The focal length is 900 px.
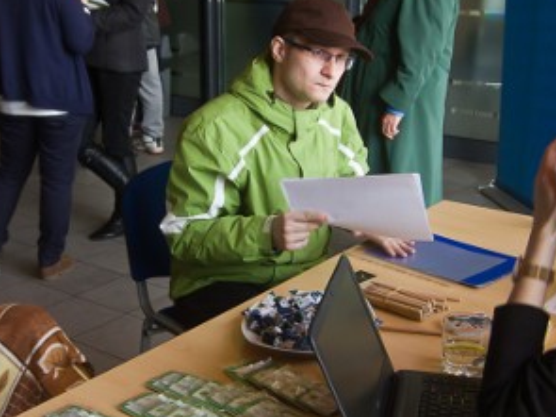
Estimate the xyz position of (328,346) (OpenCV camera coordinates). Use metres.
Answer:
(0.07, 0.19, 1.23)

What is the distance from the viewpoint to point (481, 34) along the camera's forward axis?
5464 millimetres

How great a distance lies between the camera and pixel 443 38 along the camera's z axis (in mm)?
3231

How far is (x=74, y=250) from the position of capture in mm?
4134

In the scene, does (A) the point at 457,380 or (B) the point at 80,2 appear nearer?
(A) the point at 457,380

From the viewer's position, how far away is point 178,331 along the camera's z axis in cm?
215

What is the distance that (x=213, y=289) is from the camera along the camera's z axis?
2.12 meters

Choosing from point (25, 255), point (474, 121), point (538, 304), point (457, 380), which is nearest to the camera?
point (538, 304)

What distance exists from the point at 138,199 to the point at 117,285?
4.95 ft

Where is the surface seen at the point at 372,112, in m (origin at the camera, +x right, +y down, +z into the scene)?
(0.35, -0.35, 3.36)

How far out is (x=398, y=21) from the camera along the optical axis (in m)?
3.19

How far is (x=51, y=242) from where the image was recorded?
377cm

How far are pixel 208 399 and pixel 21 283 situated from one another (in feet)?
8.32

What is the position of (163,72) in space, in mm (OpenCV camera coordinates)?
(-795, -933, 6231)

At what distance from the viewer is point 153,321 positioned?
2.23m

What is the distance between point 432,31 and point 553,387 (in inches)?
87.4

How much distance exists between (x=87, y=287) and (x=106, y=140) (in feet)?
2.89

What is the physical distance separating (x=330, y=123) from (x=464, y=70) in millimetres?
3524

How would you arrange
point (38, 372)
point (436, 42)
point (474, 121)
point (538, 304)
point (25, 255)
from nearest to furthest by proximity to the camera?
point (538, 304)
point (38, 372)
point (436, 42)
point (25, 255)
point (474, 121)

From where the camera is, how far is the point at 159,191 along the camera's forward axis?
7.46 ft

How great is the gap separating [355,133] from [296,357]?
101 centimetres

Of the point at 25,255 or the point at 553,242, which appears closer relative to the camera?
the point at 553,242
